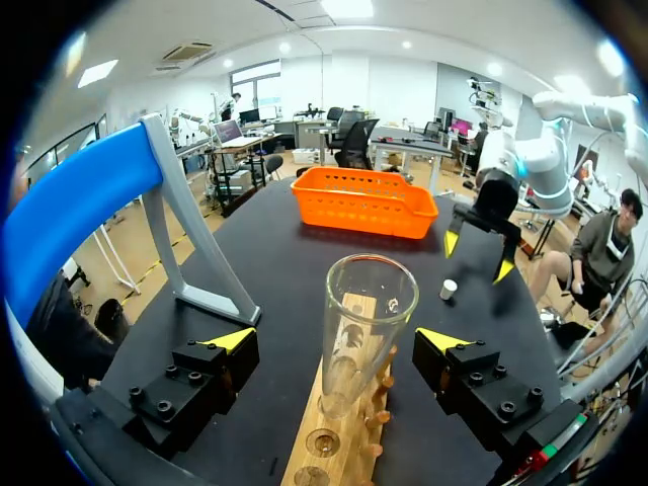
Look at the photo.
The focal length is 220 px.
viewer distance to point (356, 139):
127 centimetres
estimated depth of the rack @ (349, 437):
10 centimetres
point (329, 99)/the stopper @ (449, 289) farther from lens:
point (329, 99)
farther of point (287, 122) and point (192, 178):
point (287, 122)
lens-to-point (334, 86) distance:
383 centimetres
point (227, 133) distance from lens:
164 centimetres
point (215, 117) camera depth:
218 centimetres
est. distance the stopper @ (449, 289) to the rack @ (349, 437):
25 centimetres
